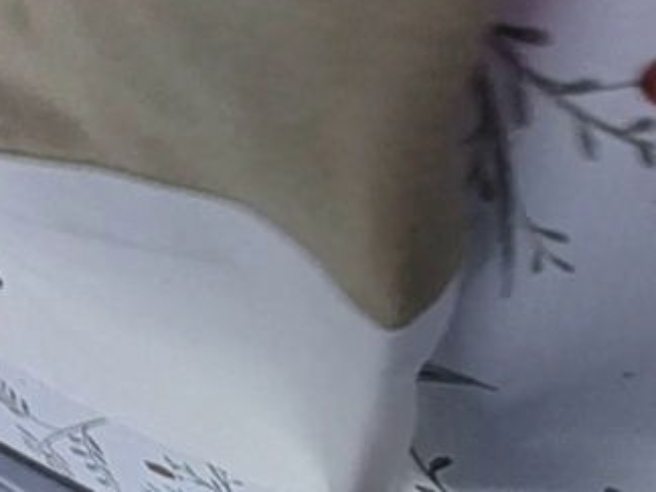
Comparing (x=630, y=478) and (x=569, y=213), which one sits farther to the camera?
(x=630, y=478)

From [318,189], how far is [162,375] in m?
0.063

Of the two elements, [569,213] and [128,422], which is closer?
[569,213]

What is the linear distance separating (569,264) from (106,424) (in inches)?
4.50

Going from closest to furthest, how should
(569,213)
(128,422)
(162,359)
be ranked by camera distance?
(569,213) < (162,359) < (128,422)

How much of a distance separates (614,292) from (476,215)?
0.052 feet

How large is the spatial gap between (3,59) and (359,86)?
0.047 metres

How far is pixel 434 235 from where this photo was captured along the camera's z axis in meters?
0.064

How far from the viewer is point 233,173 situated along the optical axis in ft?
0.224

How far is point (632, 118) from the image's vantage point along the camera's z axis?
0.170 feet

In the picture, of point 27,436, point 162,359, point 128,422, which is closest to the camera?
point 162,359

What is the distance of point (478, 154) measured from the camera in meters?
0.061

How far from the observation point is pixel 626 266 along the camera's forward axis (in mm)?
61

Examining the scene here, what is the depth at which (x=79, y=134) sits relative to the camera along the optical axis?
75 millimetres

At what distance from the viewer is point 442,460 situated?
9.6 centimetres

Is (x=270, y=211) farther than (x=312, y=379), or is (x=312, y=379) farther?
(x=312, y=379)

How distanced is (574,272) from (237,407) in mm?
63

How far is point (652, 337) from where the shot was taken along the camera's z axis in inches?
2.58

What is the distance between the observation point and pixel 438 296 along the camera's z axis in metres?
0.072

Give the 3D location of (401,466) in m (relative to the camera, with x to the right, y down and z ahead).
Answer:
(0.011, 0.033, 0.099)

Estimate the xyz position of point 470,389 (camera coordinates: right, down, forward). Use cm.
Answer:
(1.7, 1.8, 8.3)

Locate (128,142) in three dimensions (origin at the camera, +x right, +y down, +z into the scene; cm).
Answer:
(-2.2, -1.1, 7.2)

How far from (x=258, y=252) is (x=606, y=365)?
41 millimetres
